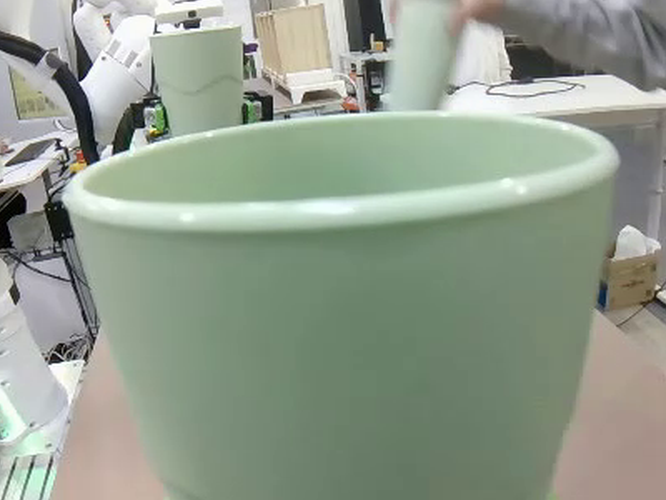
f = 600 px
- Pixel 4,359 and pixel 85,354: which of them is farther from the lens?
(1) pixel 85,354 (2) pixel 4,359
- (1) pixel 85,354
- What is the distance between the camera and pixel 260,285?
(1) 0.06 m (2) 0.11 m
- (1) 0.06 m
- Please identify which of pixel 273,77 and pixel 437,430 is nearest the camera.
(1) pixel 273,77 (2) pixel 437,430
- (2) pixel 437,430
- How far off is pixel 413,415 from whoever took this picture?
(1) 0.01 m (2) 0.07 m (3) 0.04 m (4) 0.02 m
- (2) 0.07 m
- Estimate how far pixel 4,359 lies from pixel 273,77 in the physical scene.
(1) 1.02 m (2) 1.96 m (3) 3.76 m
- (2) 1.96 m
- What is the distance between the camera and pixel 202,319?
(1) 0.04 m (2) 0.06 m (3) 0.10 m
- (2) 0.06 m
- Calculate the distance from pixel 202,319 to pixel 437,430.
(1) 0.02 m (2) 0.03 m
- (2) 0.03 m
